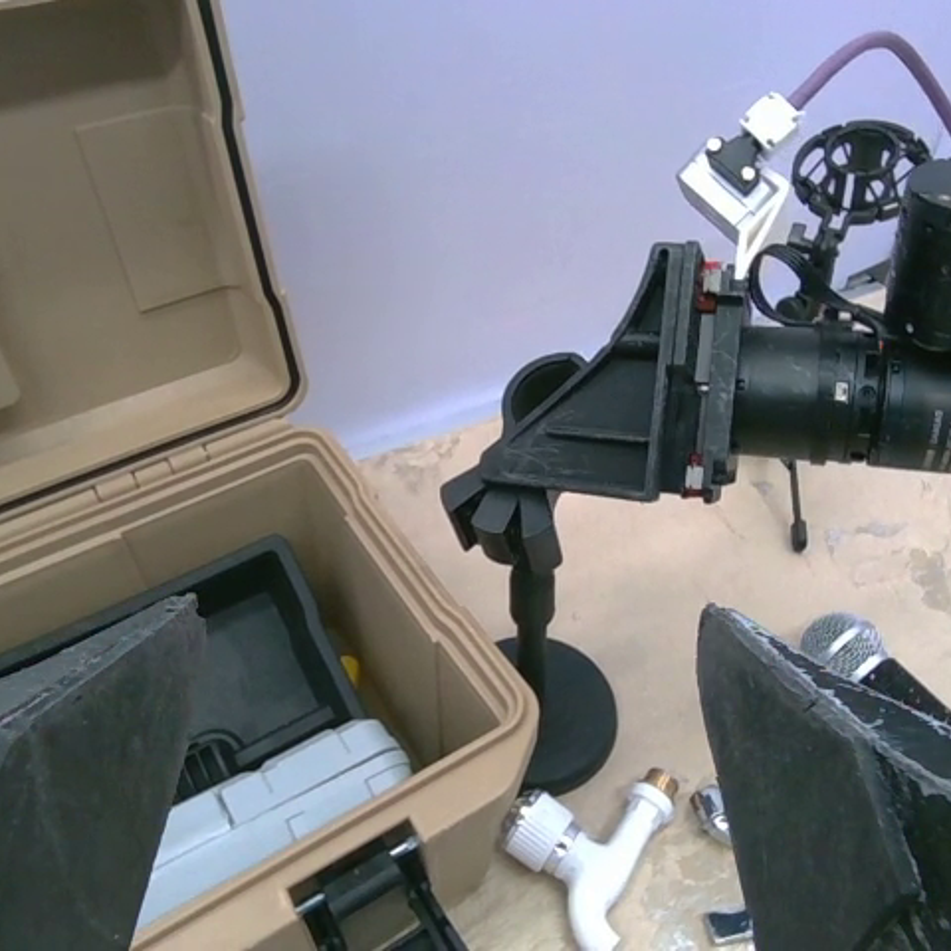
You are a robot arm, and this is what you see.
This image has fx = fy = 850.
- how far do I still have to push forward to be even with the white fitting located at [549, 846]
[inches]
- approximately 3.0 inches
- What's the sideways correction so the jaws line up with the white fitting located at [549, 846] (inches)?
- 1.4 inches right
